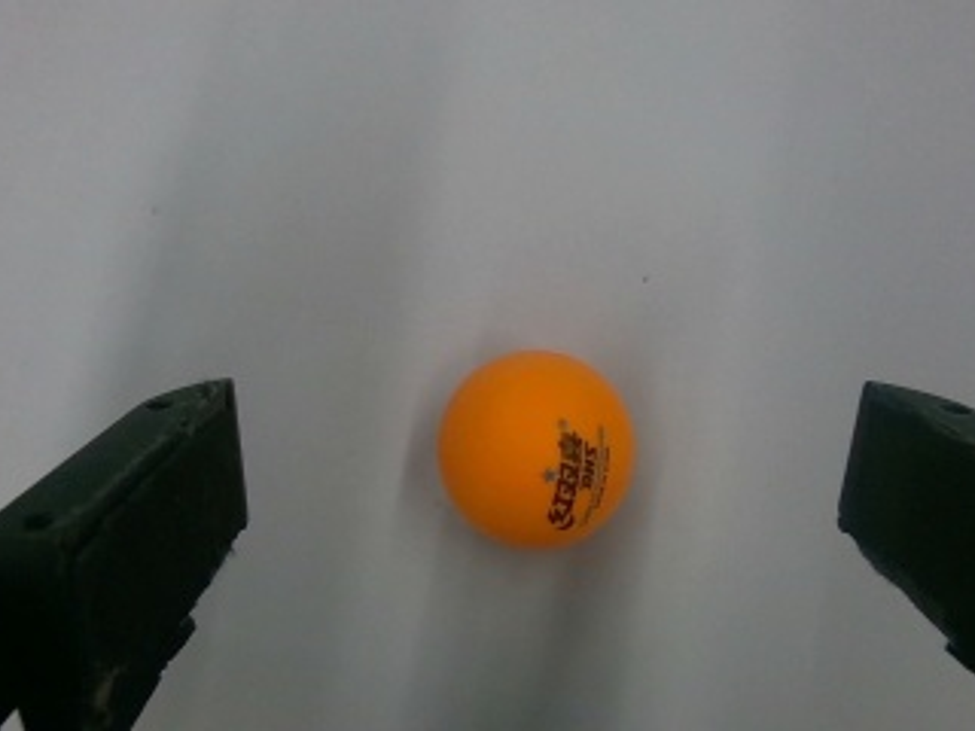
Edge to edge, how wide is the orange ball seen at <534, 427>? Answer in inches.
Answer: About 1.5 in.
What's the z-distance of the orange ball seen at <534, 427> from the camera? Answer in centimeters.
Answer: The depth is 12.1 cm.
